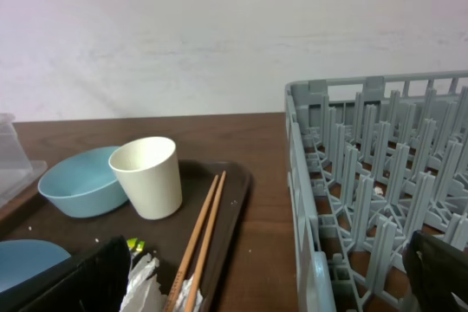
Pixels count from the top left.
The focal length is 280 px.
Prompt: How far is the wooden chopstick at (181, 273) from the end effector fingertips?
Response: approximately 21.1 centimetres

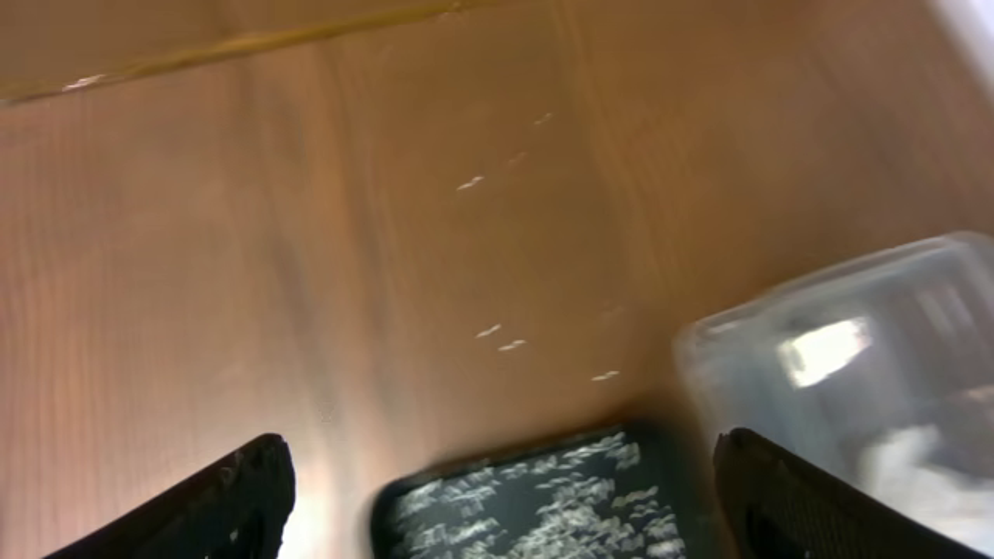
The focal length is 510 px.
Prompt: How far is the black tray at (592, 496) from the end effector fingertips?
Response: approximately 25.6 centimetres

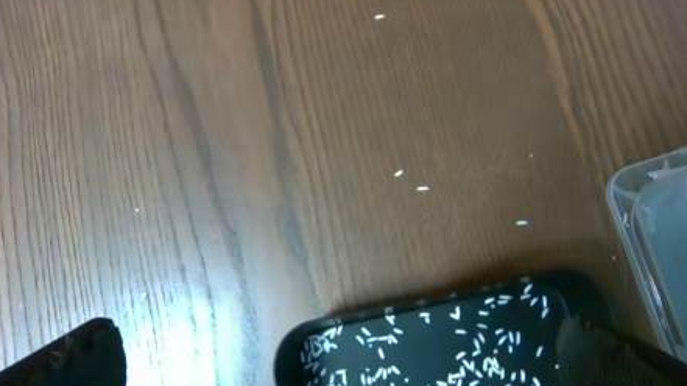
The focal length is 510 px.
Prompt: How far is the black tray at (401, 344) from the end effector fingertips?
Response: approximately 23.4 centimetres

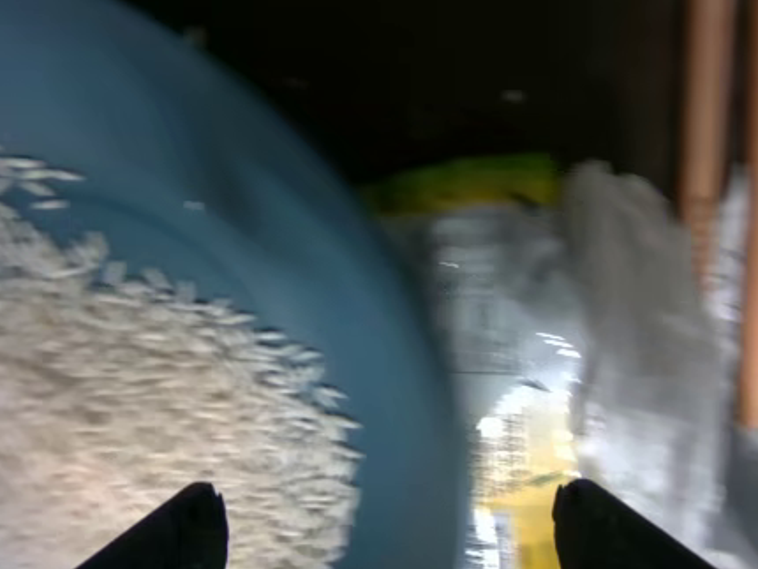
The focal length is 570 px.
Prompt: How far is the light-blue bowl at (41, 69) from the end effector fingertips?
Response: approximately 11.4 centimetres

